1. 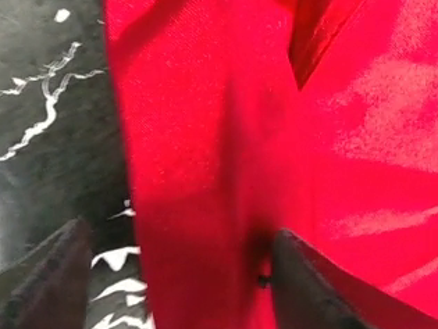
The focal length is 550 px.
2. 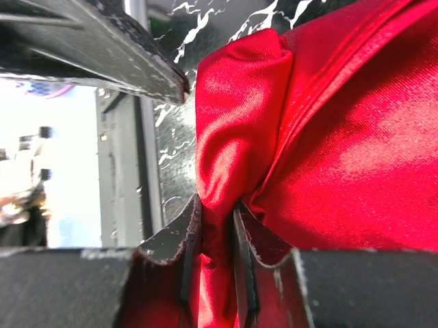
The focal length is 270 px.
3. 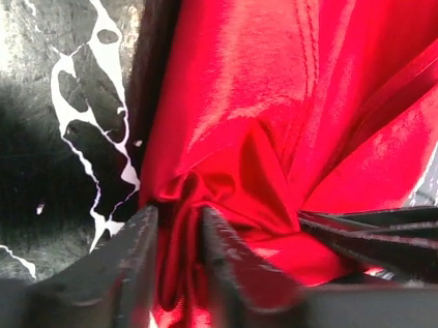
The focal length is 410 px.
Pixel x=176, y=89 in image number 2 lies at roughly 8.5 centimeters from the camera.
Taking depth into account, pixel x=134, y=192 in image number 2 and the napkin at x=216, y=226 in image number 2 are 17.0 centimeters apart.
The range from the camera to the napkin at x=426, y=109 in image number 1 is 19.1 centimeters.
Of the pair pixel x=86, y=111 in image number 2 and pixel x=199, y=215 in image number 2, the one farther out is pixel x=86, y=111 in image number 2.
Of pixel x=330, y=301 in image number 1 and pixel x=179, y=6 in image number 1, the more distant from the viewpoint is pixel x=179, y=6 in image number 1.
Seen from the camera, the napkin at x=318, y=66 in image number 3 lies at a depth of 18.8 centimeters.
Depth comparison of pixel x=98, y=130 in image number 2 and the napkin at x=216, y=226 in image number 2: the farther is pixel x=98, y=130 in image number 2.
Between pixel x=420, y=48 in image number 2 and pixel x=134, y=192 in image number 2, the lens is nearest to pixel x=420, y=48 in image number 2.
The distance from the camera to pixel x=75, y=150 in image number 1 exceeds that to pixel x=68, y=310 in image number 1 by 3.9 centimeters.
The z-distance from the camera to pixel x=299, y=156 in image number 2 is 11.9 centimeters.
